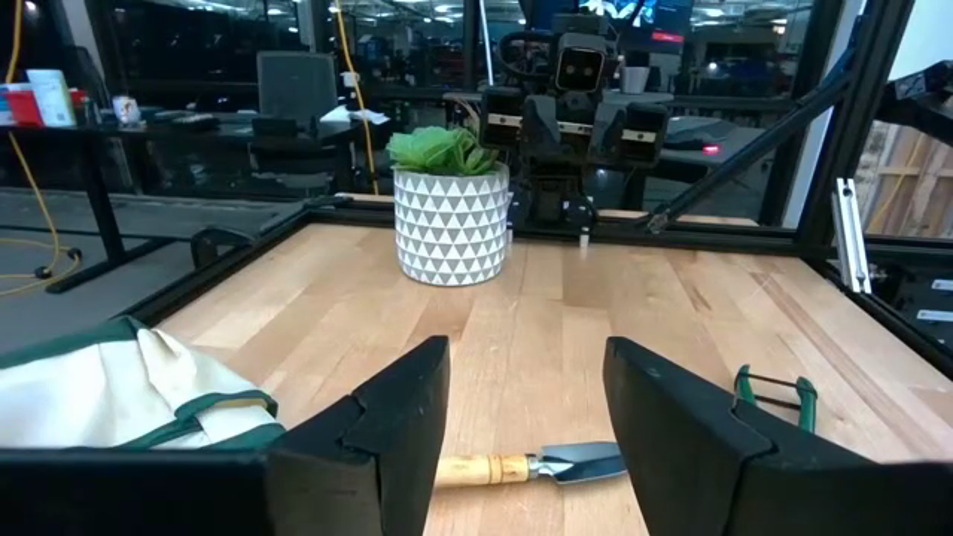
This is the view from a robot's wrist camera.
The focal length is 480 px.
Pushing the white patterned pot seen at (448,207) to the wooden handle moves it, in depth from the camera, closer
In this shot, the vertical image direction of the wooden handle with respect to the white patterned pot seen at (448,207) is down.
